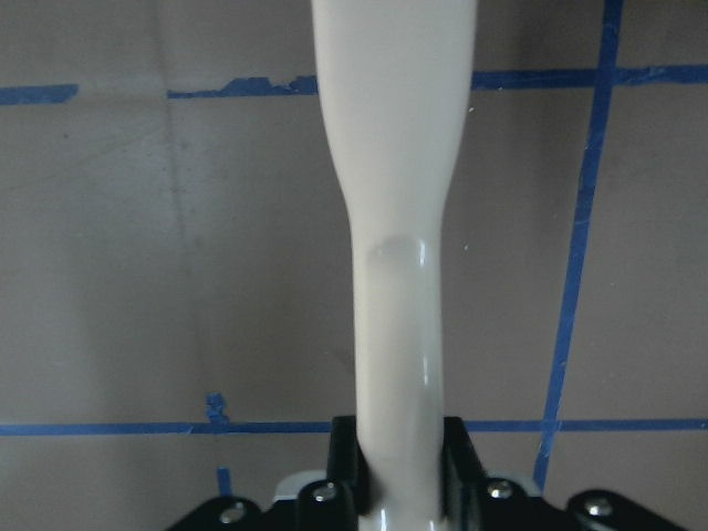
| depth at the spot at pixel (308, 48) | 11.3 in |
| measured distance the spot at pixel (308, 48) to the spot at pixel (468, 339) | 8.3 in |
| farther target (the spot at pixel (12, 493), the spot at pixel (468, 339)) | the spot at pixel (12, 493) |
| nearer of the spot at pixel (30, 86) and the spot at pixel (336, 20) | the spot at pixel (336, 20) |
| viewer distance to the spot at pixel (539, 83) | 11.5 in |
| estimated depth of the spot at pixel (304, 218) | 12.7 in |
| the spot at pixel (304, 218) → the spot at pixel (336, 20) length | 8.2 in |
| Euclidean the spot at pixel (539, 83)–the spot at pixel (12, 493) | 19.5 in |
